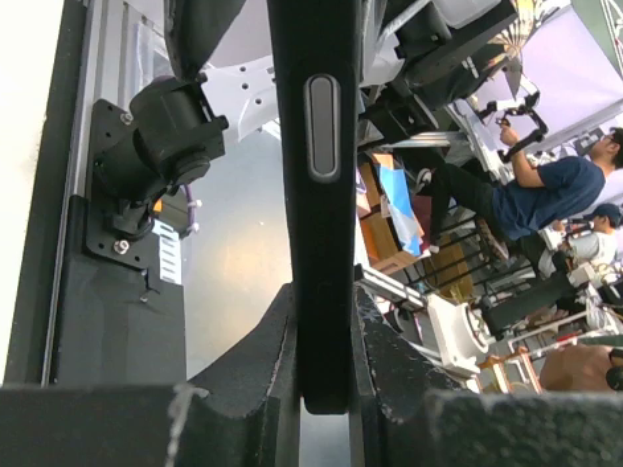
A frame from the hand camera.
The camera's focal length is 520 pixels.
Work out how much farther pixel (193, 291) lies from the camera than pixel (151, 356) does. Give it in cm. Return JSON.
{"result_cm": 8.7}

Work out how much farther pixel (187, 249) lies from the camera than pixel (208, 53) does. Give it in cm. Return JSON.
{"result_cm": 46.1}

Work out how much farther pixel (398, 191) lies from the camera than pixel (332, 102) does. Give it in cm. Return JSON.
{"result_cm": 306.5}

